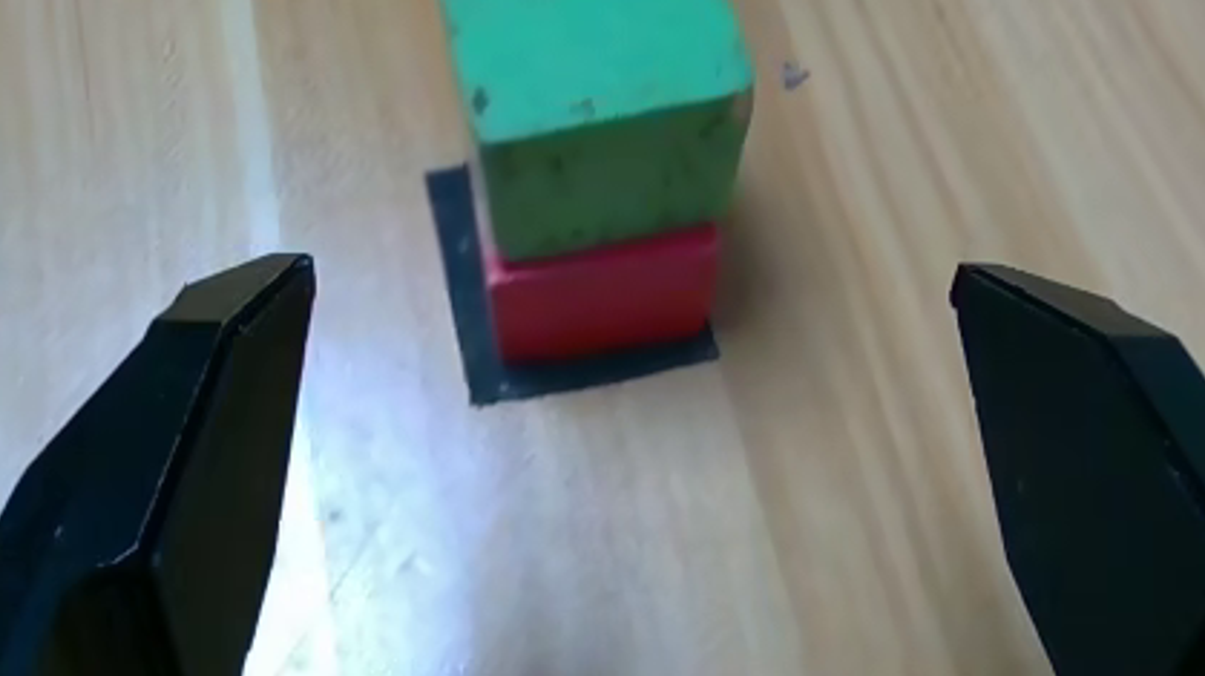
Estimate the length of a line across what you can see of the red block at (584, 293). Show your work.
Physical span: about 4.2 cm
Opposite edges: (490, 295), (712, 292)
Span in pixels = sqrt((712 - 490)^2 + (295 - 292)^2) = 222 px
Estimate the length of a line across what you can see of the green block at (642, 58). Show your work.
Physical span: about 4.3 cm
Opposite edges: (464, 97), (739, 37)
Span in pixels = sqrt((739 - 464)^2 + (97 - 37)^2) = 281 px
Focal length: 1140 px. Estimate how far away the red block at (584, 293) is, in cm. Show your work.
Depth = focal length * physical span / span in pixels = 1140 * 4.2 / 222 = 21.6 cm
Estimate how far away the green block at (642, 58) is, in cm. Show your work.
Depth = focal length * physical span / span in pixels = 1140 * 4.3 / 281 = 17.4 cm
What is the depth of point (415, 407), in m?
0.224
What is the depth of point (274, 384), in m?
0.111
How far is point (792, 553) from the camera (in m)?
0.207
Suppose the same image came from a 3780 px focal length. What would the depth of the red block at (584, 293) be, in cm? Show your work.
Depth = focal length * physical span / span in pixels = 3780 * 4.2 / 222 = 71.5 cm
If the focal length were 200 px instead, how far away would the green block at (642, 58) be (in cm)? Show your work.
Depth = focal length * physical span / span in pixels = 200 * 4.3 / 281 = 3.1 cm
